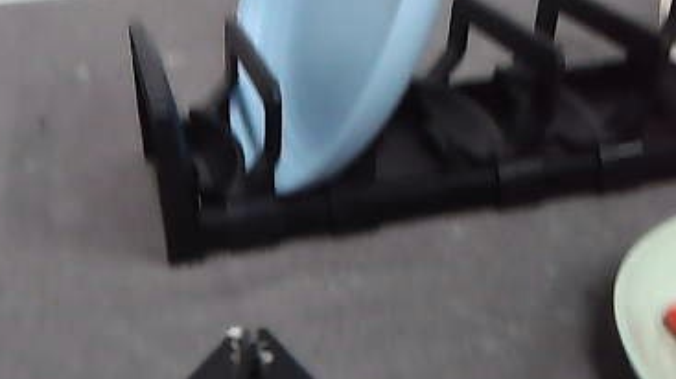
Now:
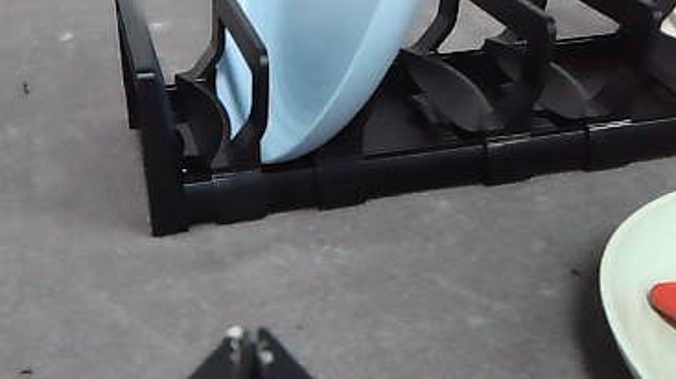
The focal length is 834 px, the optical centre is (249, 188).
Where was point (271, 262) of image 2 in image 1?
[286, 289]
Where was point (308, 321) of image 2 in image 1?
[324, 347]
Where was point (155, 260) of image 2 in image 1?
[171, 289]
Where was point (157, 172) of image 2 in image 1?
[172, 201]
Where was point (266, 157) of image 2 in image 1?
[280, 186]
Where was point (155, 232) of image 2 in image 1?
[171, 261]
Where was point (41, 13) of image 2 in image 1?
[58, 51]
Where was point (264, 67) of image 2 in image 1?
[277, 98]
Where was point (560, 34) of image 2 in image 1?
[570, 62]
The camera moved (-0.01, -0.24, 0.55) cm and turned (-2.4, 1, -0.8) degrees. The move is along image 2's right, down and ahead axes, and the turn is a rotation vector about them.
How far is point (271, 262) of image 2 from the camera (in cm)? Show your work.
Same point in image 1: (286, 289)
Lens distortion: small
Corrected for the turn = (286, 289) rotated by (2.4, -1, 0.8) degrees = (270, 254)
Disparity in y = 254 - 262 = -8 px, too small to triangulate
Depth by eye ~ 34.7 cm
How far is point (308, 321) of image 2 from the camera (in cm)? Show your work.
Same point in image 1: (324, 347)
Lens distortion: small
Corrected for the turn = (324, 347) rotated by (2.4, -1, 0.8) degrees = (307, 312)
Disparity in y = 312 - 321 = -9 px, too small to triangulate
Depth by eye ~ 31.7 cm
